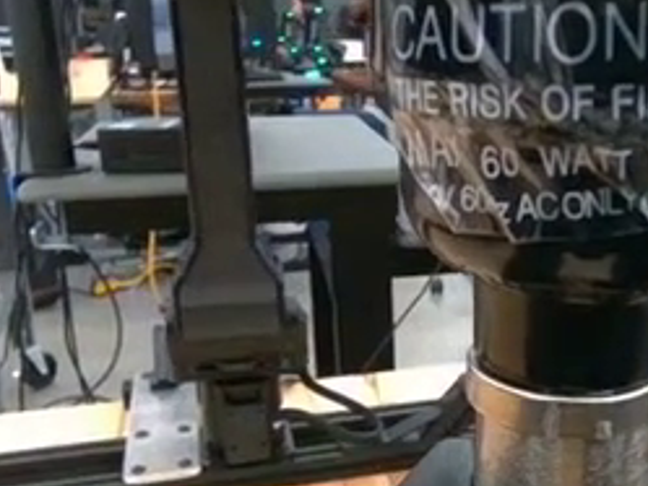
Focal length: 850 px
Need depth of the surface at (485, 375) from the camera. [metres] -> 0.082 metres
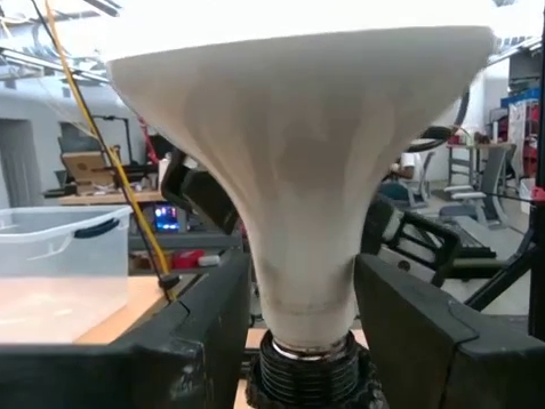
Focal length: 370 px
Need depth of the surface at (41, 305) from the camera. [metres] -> 0.764 metres
